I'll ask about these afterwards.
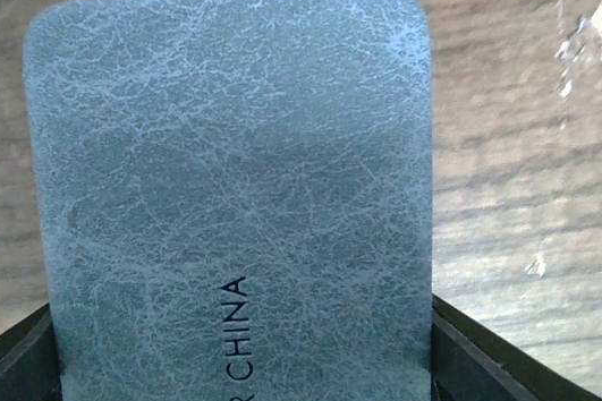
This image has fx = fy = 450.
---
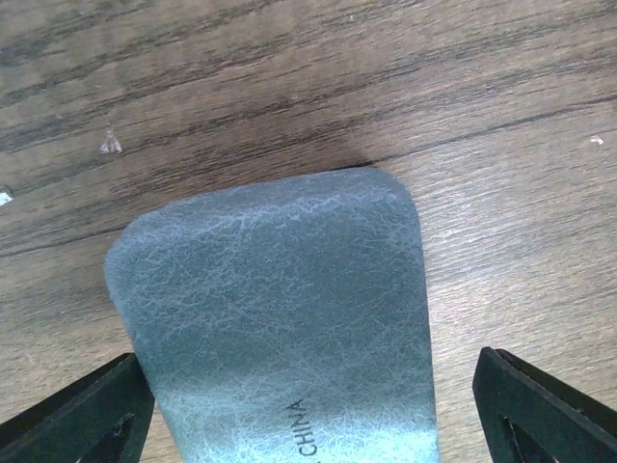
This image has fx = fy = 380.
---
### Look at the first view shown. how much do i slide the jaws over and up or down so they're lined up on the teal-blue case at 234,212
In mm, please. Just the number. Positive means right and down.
(-2, -33)

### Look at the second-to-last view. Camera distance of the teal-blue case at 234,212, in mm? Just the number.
72

